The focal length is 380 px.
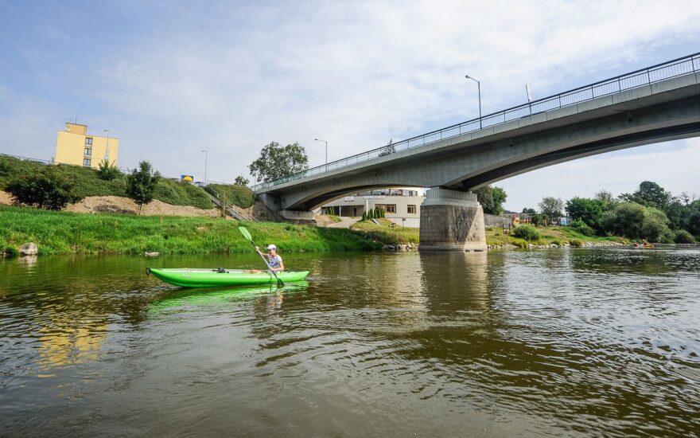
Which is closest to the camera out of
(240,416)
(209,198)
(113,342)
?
(240,416)

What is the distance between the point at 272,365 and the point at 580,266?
846 inches

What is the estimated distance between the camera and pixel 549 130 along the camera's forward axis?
2820cm

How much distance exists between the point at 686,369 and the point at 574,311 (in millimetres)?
3907

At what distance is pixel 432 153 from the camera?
3550cm

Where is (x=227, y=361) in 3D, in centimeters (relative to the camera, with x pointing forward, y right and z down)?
(528, -170, 197)

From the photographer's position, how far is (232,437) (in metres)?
3.25

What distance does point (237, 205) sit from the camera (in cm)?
5981

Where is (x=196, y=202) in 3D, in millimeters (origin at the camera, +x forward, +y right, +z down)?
(54938, -22150, -2359)

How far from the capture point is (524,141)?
29969 millimetres

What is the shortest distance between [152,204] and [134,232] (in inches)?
874

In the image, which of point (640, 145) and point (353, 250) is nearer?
point (640, 145)

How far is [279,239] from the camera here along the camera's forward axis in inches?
1452

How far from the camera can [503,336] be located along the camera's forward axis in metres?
6.63

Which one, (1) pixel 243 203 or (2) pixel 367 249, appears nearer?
(2) pixel 367 249

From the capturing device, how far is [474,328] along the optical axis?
7.15 metres

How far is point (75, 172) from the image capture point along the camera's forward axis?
47.7 metres

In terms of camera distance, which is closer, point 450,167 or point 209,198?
point 450,167

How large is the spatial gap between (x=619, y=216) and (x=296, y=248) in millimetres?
68356

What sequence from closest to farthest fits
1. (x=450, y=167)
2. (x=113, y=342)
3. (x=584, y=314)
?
(x=113, y=342) < (x=584, y=314) < (x=450, y=167)

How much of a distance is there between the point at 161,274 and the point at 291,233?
92.8ft

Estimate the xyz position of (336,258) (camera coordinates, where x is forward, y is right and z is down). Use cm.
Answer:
(2716, -100, 282)

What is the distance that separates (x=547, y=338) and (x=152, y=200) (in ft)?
163
